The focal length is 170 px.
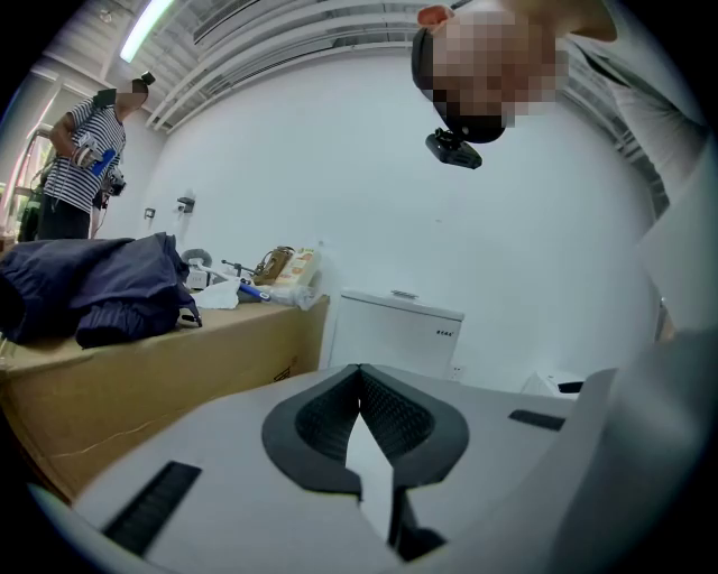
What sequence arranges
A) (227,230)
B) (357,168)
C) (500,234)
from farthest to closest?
(227,230) > (357,168) > (500,234)

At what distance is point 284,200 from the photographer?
75.3 centimetres

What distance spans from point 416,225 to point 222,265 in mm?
782

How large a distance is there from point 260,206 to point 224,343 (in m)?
0.820

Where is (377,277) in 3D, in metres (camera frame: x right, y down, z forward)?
(0.073, -0.031, 0.674)

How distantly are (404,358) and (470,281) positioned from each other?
41.7 centimetres

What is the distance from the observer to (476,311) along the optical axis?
601 mm

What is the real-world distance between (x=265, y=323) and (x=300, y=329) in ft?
0.572

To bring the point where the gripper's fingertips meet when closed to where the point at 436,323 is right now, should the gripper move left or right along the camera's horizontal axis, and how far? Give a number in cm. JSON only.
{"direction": "right", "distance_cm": 20.0}

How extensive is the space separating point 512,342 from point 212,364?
3.188 feet

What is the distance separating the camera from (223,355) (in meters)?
0.222

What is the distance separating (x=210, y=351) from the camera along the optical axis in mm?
195

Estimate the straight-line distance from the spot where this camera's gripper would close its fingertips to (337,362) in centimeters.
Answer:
42.3

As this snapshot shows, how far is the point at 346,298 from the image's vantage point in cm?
47.4

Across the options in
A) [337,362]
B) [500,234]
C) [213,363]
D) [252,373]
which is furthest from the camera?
[500,234]

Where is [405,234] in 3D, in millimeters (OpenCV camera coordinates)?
(185, -202, 649)

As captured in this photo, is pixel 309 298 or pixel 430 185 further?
pixel 430 185

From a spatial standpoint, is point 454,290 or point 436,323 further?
point 454,290

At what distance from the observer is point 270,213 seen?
2.522ft

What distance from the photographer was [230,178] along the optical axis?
841 millimetres

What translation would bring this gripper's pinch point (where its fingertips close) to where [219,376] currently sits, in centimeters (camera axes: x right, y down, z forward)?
(-24.0, 9.8, 10.4)

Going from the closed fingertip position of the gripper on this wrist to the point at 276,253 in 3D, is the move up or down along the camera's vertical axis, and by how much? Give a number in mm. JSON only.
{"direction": "up", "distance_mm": 160}

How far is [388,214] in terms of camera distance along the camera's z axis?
0.660 meters

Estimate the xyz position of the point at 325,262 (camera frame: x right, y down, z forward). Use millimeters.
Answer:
(-142, -96, 713)

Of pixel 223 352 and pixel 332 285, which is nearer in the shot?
pixel 223 352

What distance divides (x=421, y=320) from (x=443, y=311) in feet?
0.214

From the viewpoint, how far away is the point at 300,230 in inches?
28.94
